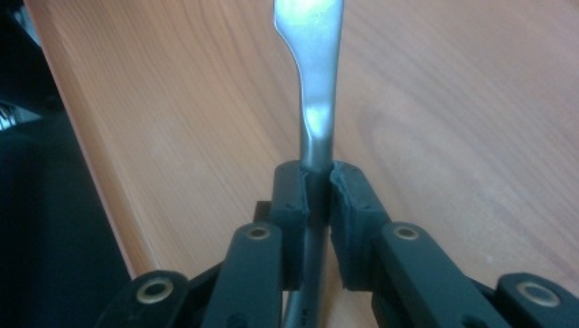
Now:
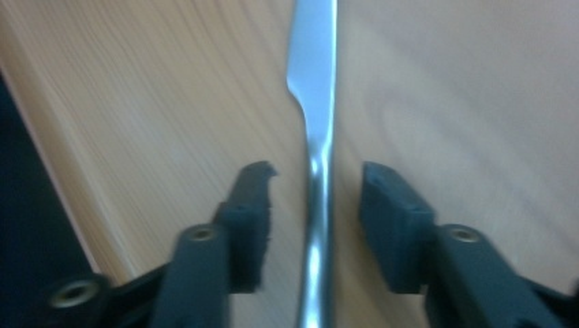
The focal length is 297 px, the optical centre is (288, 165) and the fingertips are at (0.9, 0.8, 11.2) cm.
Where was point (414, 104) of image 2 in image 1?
[399, 125]
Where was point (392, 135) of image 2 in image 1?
[380, 151]
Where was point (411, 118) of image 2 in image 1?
[396, 136]
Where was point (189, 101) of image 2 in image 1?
[209, 123]
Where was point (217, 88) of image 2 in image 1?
[232, 110]
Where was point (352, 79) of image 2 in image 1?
[346, 103]
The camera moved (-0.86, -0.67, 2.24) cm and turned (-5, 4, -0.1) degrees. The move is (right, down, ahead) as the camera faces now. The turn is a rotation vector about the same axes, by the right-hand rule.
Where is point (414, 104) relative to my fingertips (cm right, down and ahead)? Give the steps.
Same point in image 1: (399, 125)
Lens distortion: small
With the camera's turn undone = (399, 125) rotated by (5, -4, 0.1) degrees = (378, 100)
Parallax in x = 378 − 414 = -36 px
Pixels from centre = 378 − 288 = 90 px
Depth = (focal length × move right − pixels from centre × move ahead) ÷ parallax = (297 × (-0.86) − 90 × 2.24) ÷ (-36) = (-255.42 − 201.6) ÷ (-36) = -457.02 ÷ (-36) = 12.7 cm
Right of the camera = (x − centre x) × depth ÷ focal length = (414 − 288) × 12.7 ÷ 297 = 5.4 cm
Down from the camera = (y − centre y) × depth ÷ focal length = (104 − 165) × 12.7 ÷ 297 = -2.6 cm
Offset = (right, down, depth) − fingertips = (5.4, -2.6, 12.7) − (0.9, 0.8, 11.2) = (4.5, -3.4, 1.5) cm
Between the fingers? no
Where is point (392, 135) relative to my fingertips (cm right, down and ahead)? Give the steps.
Same point in image 1: (380, 151)
Lens distortion: small
With the camera's turn undone = (380, 151) rotated by (5, -4, 0.1) degrees = (358, 125)
Parallax in x = 358 − 392 = -34 px
Pixels from centre = 358 − 288 = 70 px
Depth = (focal length × move right − pixels from centre × move ahead) ÷ parallax = (297 × (-0.86) − 70 × 2.24) ÷ (-34) = (-255.42 − 156.8) ÷ (-34) = -412.22 ÷ (-34) = 12.1 cm
Right of the camera = (x − centre x) × depth ÷ focal length = (392 − 288) × 12.1 ÷ 297 = 4.2 cm
Down from the camera = (y − centre y) × depth ÷ focal length = (135 − 165) × 12.1 ÷ 297 = -1.2 cm
Offset = (right, down, depth) − fingertips = (4.2, -1.2, 12.1) − (0.9, 0.8, 11.2) = (3.3, -2.0, 0.9) cm
Between the fingers? maybe
